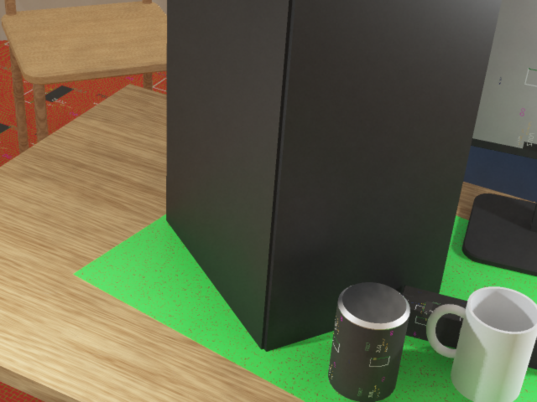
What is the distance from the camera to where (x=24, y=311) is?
41.08 inches

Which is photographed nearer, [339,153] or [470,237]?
[339,153]

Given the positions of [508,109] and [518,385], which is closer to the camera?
[518,385]

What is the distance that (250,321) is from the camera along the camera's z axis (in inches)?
40.31

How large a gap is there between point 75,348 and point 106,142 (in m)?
0.463

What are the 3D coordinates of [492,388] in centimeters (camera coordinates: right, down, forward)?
(23.5, 19.7, 94.9)

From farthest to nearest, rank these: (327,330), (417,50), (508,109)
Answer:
1. (508,109)
2. (327,330)
3. (417,50)

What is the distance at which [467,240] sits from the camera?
1.204 m

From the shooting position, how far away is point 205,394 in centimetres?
95.1

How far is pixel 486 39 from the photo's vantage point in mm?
922

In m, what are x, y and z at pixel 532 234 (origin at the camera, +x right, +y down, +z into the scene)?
(0.358, 0.046, 1.225)

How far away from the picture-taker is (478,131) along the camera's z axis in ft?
3.846

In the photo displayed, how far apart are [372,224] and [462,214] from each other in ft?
1.093

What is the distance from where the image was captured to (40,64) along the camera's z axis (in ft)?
7.199

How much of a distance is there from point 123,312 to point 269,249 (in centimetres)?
22.0

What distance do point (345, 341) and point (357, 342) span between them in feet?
0.050

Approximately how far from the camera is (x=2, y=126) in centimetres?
286.0

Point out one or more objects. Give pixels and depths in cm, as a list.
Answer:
- mug [487, 348]: 92.5 cm
